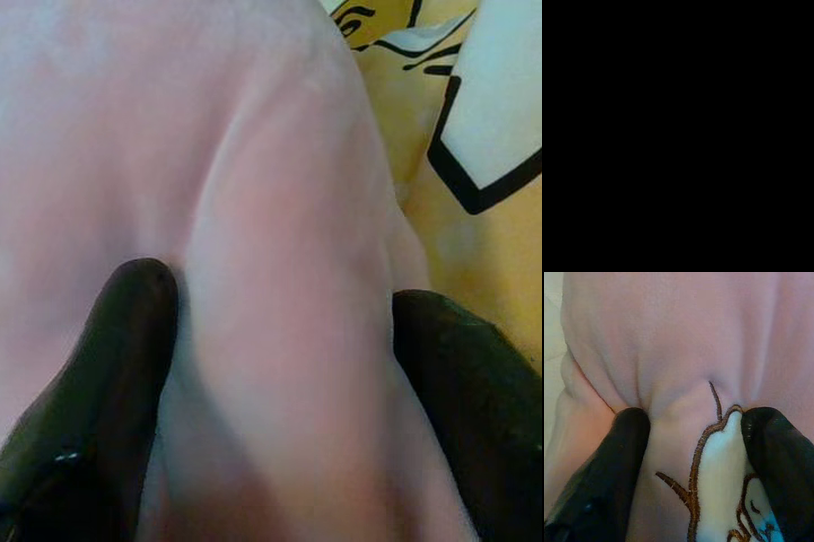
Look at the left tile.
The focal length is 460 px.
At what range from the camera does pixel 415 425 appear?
7.9cm

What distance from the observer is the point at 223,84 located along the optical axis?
4.11 inches

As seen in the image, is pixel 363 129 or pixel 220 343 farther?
pixel 363 129

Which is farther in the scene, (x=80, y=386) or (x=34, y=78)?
(x=34, y=78)

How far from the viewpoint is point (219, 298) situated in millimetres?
87

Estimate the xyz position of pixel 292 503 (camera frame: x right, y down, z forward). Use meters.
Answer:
(0.003, 0.033, 0.067)

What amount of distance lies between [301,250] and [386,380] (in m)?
0.027

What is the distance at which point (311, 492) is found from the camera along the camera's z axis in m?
0.067

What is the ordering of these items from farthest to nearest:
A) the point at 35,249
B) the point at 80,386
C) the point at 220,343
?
the point at 35,249, the point at 220,343, the point at 80,386

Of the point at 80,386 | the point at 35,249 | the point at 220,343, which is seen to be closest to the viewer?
the point at 80,386

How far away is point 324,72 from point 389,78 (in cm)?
12.2

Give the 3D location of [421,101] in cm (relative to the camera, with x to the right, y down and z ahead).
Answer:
(5.9, -6.7, 18.5)

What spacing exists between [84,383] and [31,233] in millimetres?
56

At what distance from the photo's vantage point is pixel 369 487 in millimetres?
69

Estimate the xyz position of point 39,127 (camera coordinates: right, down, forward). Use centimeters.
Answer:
(-5.7, -3.5, 10.9)

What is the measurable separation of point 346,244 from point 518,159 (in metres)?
0.058

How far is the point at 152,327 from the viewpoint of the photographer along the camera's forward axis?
0.081m

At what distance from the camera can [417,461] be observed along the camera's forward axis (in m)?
0.075

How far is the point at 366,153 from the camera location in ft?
0.349

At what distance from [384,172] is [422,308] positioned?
4.0 centimetres

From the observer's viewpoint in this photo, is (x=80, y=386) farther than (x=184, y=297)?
No

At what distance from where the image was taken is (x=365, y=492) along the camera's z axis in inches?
2.68

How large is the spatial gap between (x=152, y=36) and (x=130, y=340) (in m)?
0.078
